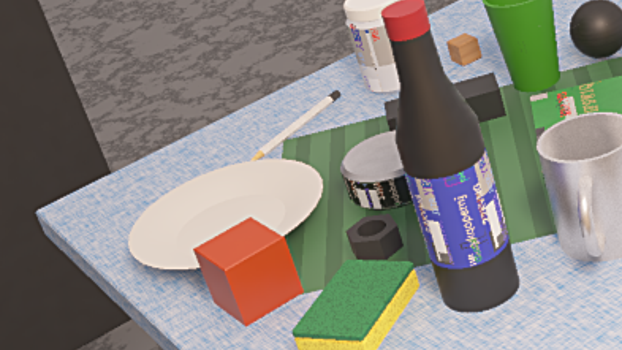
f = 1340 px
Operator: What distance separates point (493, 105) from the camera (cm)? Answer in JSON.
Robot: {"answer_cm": 122.5}
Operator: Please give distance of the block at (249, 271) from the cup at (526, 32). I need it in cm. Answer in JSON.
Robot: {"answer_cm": 37.0}
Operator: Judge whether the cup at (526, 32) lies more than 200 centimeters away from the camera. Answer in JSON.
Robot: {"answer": false}
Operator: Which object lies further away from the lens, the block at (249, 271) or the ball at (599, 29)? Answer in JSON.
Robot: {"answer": "ball"}
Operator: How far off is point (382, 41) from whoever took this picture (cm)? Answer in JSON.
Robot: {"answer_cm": 131.2}
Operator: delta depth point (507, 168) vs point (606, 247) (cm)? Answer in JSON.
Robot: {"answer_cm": 17.2}
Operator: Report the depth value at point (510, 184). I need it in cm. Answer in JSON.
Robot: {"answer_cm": 111.7}
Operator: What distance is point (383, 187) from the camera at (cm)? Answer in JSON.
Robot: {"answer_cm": 112.6}
